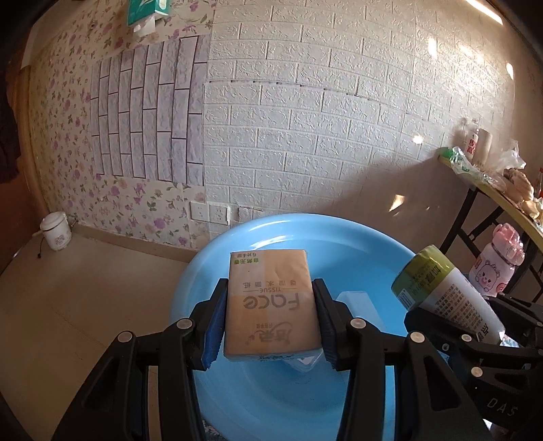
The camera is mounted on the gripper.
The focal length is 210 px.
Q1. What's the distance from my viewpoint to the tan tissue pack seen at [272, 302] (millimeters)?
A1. 99 millimeters.

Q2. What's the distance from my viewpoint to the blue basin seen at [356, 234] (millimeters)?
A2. 245 millimeters.

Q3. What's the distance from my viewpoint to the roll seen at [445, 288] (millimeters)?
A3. 89 millimeters.

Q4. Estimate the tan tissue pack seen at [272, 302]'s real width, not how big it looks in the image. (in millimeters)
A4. 44 millimeters.

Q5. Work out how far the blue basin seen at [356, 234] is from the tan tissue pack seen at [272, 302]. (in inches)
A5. 7.2 inches.

